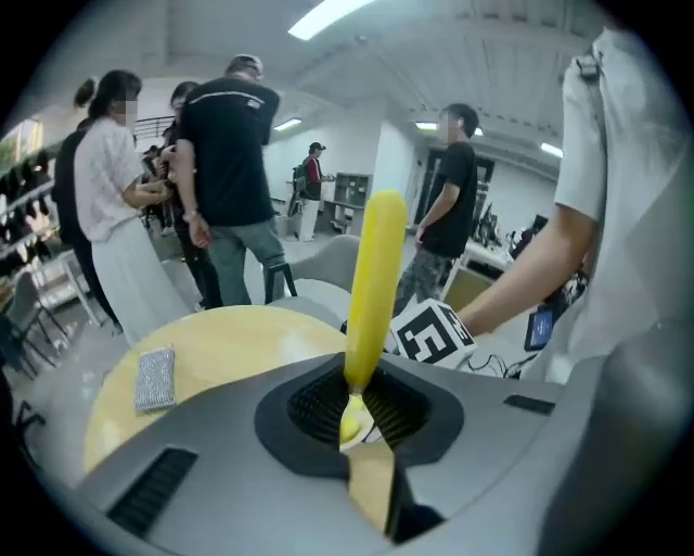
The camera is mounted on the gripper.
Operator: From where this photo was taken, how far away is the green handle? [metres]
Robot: I don't see the green handle anywhere in the frame.
Operator: Quick one: the yellow handle nearer the lens than the surface at (255,274)? Return a boolean.
Robot: True
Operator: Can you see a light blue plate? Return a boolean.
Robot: False
Operator: camera to the surface at (468,291) distance pls
[metres]
Robot: About 1.494 meters from the camera.
